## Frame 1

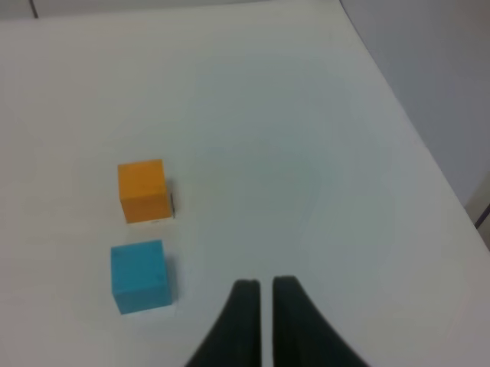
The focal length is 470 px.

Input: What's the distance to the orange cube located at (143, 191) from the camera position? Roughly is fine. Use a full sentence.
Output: The estimated depth of the orange cube located at (143, 191) from the camera is 41cm.
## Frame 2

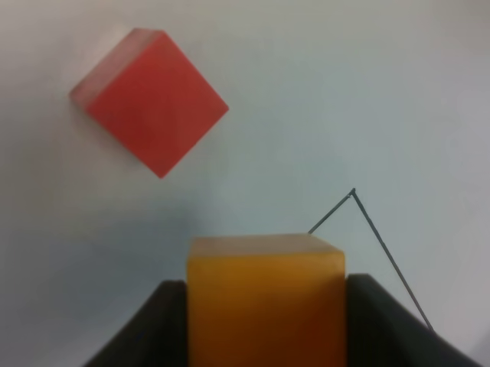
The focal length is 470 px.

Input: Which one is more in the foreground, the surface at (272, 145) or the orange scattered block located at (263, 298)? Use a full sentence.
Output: Of the surface at (272, 145) and the orange scattered block located at (263, 298), the one in front from the camera's view is the orange scattered block located at (263, 298).
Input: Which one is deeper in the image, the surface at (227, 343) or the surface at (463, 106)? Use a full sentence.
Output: Comparing the surface at (463, 106) with the surface at (227, 343), the object at greater depth is the surface at (463, 106).
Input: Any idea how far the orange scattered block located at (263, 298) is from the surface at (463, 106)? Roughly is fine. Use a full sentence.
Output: A straight line from the orange scattered block located at (263, 298) to the surface at (463, 106) would be 25cm long.
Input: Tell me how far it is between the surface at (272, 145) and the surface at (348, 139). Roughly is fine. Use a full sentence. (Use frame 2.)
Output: As the crow flies, the surface at (272, 145) to the surface at (348, 139) is 5cm.
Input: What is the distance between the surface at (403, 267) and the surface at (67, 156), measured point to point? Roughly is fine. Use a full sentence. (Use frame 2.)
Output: The 3D distance between the surface at (403, 267) and the surface at (67, 156) comes to 24cm.
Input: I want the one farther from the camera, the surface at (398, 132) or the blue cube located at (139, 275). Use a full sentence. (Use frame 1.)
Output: Given the surface at (398, 132) and the blue cube located at (139, 275), the farther one from the lens is the surface at (398, 132).
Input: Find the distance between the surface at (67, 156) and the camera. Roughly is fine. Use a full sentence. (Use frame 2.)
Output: The camera sees the surface at (67, 156) at a depth of 20cm.
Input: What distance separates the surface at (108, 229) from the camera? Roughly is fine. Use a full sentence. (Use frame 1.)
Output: The distance from the camera to the surface at (108, 229) is 43cm.
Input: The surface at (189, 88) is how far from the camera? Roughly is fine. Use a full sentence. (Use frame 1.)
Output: From where the picture was taken, the surface at (189, 88) is about 57cm away.
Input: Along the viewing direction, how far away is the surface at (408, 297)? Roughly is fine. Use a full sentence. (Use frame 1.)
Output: The range from the camera to the surface at (408, 297) is 40cm.
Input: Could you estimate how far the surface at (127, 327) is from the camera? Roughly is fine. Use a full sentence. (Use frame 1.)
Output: Looking through the camera, the surface at (127, 327) is about 37cm away.
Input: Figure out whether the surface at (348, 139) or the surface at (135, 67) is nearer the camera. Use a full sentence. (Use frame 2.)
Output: Between the surface at (135, 67) and the surface at (348, 139), the one closer to the camera is the surface at (135, 67).
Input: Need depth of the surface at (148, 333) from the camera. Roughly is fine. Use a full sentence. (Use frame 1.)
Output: The camera sees the surface at (148, 333) at a depth of 37cm.
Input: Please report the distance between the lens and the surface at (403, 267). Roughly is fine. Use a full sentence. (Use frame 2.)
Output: The range from the camera to the surface at (403, 267) is 34cm.
